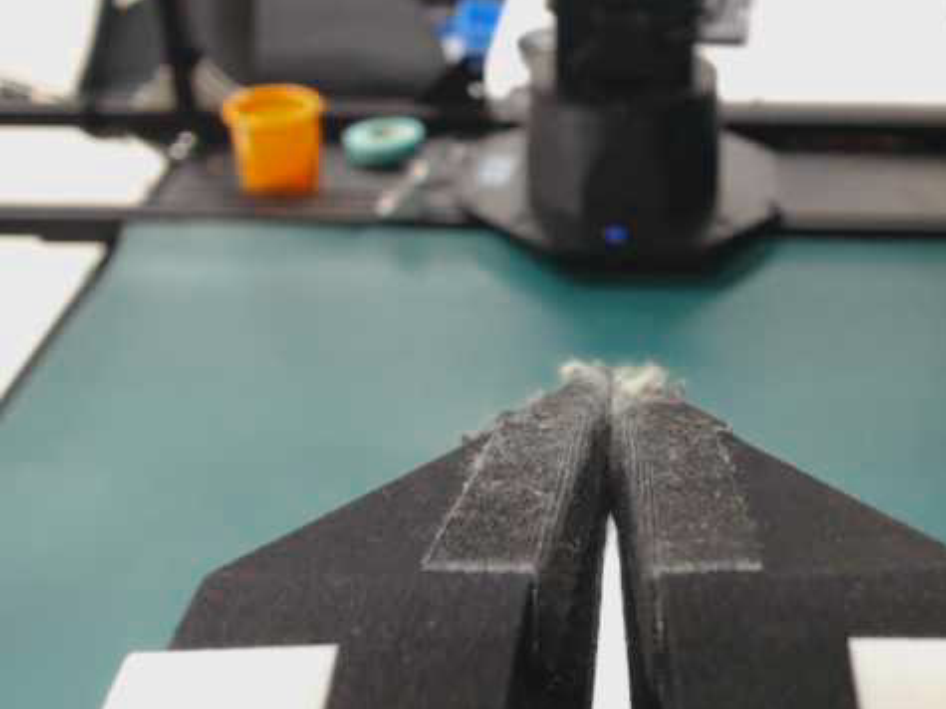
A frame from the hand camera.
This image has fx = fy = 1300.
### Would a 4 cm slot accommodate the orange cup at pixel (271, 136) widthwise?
No

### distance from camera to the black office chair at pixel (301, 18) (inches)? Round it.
The camera is 76 in from the black office chair at pixel (301, 18).

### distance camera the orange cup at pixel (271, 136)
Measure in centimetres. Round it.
Its depth is about 85 cm.

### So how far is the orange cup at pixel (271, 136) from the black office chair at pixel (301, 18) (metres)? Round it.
That's roughly 1.16 m.

